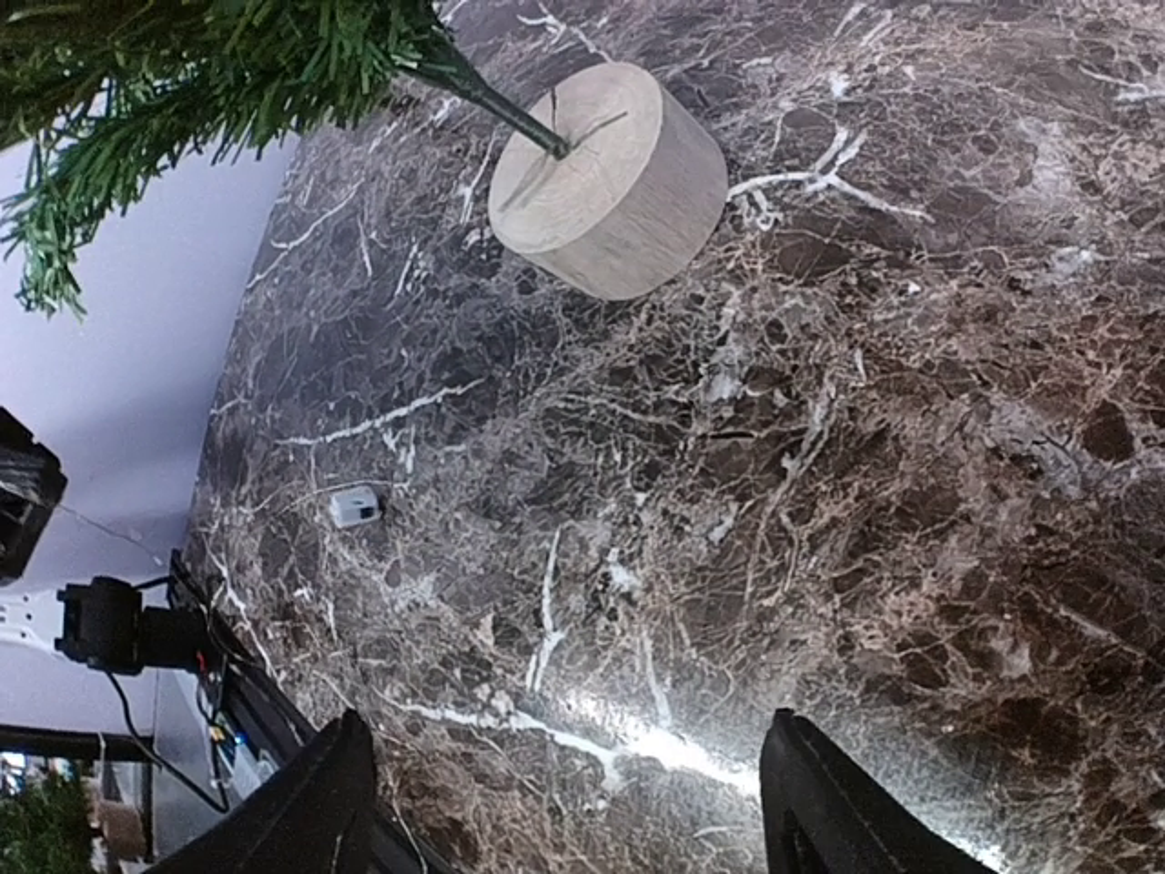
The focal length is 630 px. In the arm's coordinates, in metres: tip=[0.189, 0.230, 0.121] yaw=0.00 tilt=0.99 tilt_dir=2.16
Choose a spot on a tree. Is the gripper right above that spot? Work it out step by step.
Tree: pixel (119, 86)
Going straight down, the gripper lands at: (805, 690)
Gap right in the picture: about -0.069 m
Gap up in the picture: about 0.142 m
Picture right, in the arm's axes = (cos(yaw), sin(yaw)) = (cos(0.00), sin(0.00)) = (1.000, 0.000)
Picture up, in the arm's axes = (-sin(yaw), cos(yaw)) = (0.000, 1.000)
Move = gap right * picture right + gap up * picture up = -0.069 * (1.000, 0.000) + 0.142 * (0.000, 1.000) = (-0.069, 0.142) m
Goal = tip + move = (0.189, 0.230) + (-0.069, 0.142) = (0.120, 0.372) m
Length of the move = sqrt((-0.069)^2 + 0.142^2) = 0.158 m
Lined up (within 0.02 m)? 0.158 >= 0.02, so no
